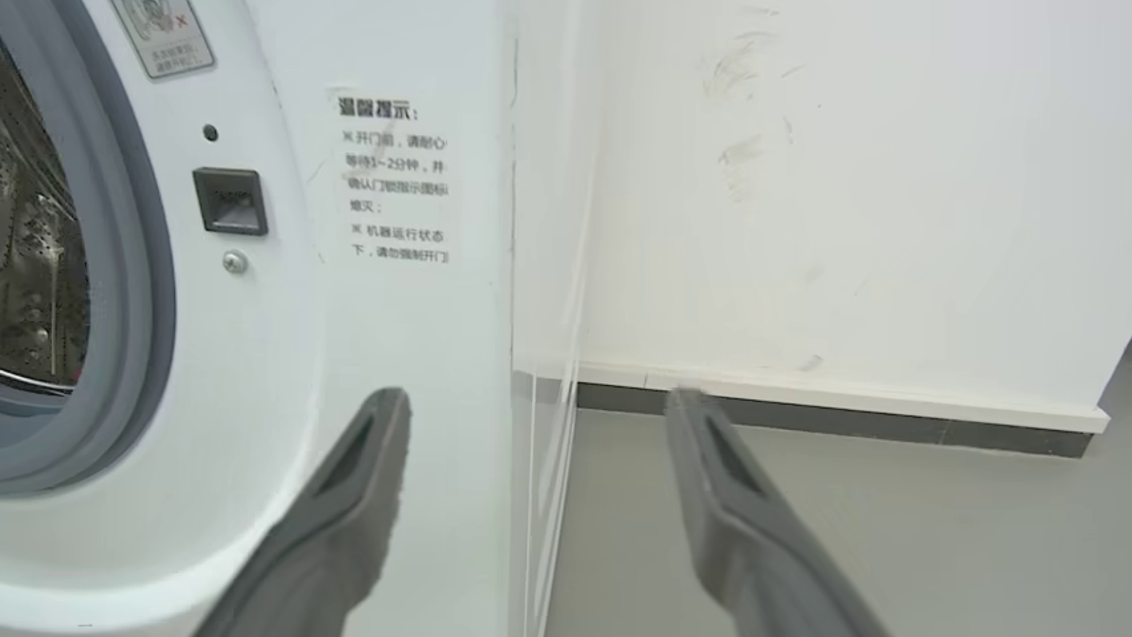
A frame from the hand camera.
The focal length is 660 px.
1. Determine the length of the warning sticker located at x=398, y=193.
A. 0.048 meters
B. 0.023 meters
A. 0.048 meters
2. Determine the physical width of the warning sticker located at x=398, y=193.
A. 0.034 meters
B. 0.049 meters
A. 0.034 meters
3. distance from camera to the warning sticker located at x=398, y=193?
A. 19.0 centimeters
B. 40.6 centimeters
A. 19.0 centimeters
